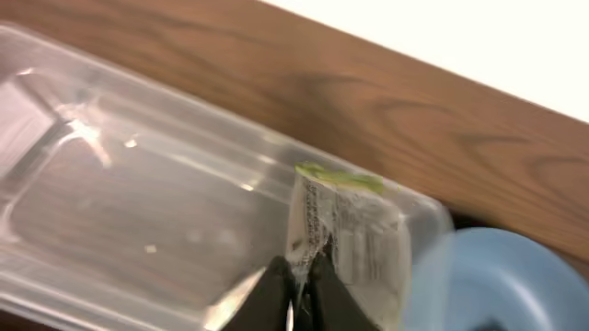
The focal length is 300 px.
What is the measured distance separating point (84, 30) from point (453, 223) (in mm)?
435

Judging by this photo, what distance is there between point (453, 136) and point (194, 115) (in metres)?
0.294

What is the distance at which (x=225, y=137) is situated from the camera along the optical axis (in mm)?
291

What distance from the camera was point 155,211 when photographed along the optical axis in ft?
0.829

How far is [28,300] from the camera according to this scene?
0.699 feet

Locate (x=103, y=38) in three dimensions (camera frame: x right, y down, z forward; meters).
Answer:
(-0.203, -0.135, 0.310)

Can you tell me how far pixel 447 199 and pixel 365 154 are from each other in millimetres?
100

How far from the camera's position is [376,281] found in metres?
0.109

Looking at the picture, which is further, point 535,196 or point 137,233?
point 535,196

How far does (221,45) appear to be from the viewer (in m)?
0.338

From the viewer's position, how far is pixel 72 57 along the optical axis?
0.292 meters

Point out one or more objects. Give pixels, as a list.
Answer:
- clear tub [138, 184]

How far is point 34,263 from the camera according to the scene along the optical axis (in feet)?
0.727

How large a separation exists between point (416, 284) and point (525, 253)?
105 millimetres

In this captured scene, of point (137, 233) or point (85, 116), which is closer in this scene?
point (137, 233)

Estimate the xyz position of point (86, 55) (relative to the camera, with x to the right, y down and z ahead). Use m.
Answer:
(-0.212, -0.112, 0.298)

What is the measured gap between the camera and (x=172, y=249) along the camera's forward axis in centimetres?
24.4

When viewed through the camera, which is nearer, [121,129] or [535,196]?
[121,129]
